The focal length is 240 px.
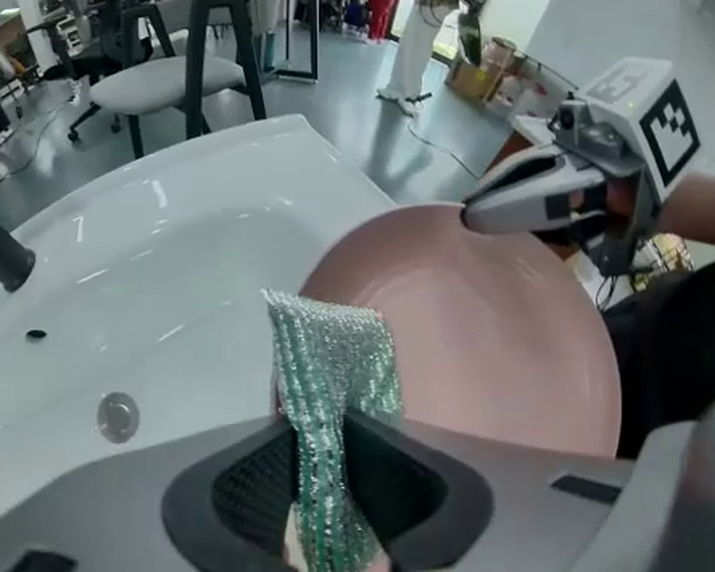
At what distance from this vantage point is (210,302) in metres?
0.156

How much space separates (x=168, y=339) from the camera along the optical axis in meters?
0.137

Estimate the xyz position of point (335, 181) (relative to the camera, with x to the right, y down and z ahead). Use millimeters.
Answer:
(-20, -106, 233)

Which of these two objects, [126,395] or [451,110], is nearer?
[126,395]

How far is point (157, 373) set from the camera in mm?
127

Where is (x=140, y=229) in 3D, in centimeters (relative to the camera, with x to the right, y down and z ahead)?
(-18.2, -5.0, 15.6)

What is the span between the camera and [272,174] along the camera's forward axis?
21.5 centimetres

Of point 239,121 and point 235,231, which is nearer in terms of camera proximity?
point 235,231

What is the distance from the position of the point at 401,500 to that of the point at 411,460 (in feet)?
0.063

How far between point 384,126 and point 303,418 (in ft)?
5.415

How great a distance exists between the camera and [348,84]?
1555 millimetres

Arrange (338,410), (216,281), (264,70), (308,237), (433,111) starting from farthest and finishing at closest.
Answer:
(433,111), (264,70), (308,237), (216,281), (338,410)

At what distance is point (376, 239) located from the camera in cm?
16.1

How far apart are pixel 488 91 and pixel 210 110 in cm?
256.0

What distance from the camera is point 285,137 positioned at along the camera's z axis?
24.4 cm

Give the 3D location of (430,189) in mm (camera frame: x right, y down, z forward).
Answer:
(378, -487, 1183)

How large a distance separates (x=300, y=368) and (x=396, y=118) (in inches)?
70.61

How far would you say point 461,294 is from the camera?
0.192 meters

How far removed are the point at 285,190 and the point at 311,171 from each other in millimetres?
39

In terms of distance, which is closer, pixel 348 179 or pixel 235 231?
pixel 235 231

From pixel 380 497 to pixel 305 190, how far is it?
0.748 ft

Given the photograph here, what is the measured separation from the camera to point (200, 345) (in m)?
0.143

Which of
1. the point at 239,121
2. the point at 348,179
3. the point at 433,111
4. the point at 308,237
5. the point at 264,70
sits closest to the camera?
the point at 308,237
